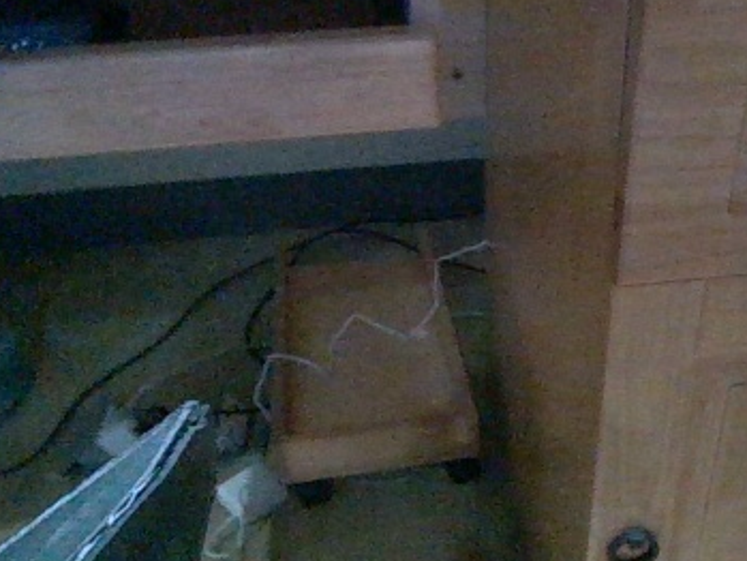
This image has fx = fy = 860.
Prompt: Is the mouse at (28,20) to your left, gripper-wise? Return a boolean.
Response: true

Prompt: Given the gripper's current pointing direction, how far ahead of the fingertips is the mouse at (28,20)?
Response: 12.3 inches

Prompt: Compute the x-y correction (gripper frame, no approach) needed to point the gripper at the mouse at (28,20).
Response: left by 8.6 inches, down by 1.4 inches

